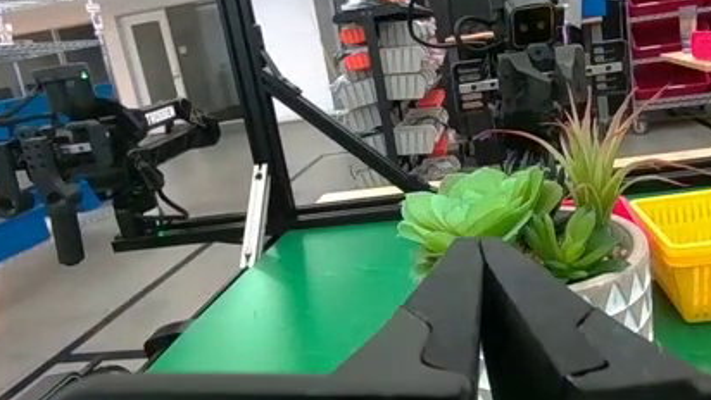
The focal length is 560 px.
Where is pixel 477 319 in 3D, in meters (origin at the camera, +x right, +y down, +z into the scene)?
(0.016, 0.015, 0.070)

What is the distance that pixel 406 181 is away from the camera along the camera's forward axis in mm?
811

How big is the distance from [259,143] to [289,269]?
0.215 meters

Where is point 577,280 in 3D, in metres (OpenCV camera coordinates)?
(0.112, 0.040, 0.271)

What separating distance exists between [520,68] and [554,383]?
20.46 inches

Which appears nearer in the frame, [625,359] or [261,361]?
[625,359]

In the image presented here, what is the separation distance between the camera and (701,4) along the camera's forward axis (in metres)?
4.021

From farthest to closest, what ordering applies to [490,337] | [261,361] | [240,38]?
[240,38] > [261,361] > [490,337]

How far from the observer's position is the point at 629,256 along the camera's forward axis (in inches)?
11.25

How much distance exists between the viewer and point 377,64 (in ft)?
9.577

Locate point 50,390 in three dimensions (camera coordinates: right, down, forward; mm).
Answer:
(-220, 138, 441)

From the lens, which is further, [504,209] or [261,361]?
[261,361]

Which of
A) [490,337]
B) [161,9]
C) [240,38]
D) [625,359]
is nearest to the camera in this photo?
[625,359]

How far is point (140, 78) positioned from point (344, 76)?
9.022 ft

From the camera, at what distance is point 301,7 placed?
5125mm

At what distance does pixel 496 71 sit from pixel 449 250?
51.7cm

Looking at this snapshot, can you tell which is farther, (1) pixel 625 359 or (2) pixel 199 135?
(2) pixel 199 135

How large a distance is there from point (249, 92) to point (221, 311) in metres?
0.325

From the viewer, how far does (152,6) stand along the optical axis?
197.21 inches

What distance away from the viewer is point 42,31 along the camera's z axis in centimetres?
417.0

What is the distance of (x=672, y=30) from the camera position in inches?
164.21

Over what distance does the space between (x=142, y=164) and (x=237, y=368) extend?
1.462ft

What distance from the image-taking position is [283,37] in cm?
520.3
